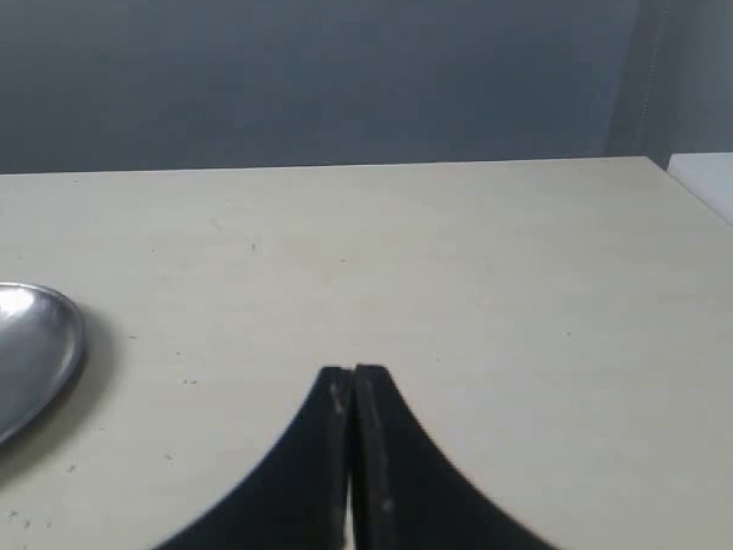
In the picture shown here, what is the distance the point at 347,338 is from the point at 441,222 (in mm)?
195

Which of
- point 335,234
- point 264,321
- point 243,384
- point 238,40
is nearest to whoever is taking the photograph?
point 243,384

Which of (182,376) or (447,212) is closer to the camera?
(182,376)

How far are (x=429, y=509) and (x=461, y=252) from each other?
0.463 metres

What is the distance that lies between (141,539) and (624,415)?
278 millimetres

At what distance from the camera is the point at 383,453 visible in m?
0.085

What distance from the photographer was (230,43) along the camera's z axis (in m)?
0.792

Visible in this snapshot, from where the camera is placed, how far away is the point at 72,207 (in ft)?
1.961

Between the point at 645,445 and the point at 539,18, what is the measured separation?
65.3 cm

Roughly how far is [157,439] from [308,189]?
34.4 centimetres

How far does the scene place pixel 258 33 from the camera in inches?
31.02

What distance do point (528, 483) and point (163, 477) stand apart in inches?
7.78

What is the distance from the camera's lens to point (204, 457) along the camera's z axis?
1.115ft

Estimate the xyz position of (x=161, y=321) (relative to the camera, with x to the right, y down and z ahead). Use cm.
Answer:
(-15.2, 3.5, 44.3)

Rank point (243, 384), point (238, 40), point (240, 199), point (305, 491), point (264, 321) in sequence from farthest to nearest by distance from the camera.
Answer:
point (238, 40) → point (240, 199) → point (264, 321) → point (243, 384) → point (305, 491)

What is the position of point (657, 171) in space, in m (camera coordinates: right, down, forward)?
(0.323, -0.115, 0.664)

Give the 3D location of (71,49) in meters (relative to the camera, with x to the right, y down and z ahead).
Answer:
(-0.392, -0.299, 0.778)

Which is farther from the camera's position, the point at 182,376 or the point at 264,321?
the point at 264,321

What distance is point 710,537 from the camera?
30.0 centimetres

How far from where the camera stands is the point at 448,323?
1.447ft

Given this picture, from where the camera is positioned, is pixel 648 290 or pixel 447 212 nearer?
pixel 648 290

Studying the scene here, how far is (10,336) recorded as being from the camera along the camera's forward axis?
422 millimetres

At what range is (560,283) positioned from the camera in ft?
1.588
